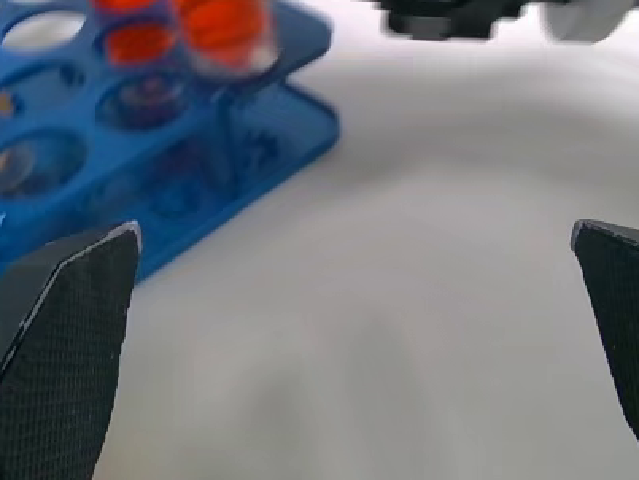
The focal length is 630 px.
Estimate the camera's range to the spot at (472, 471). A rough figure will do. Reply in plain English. It's 151 millimetres away.
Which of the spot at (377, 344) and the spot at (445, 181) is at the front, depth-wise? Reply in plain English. The nearer one is the spot at (377, 344).
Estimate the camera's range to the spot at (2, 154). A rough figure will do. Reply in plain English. The camera is 174 millimetres from the spot at (2, 154).
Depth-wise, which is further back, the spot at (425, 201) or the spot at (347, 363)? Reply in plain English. The spot at (425, 201) is the more distant one.
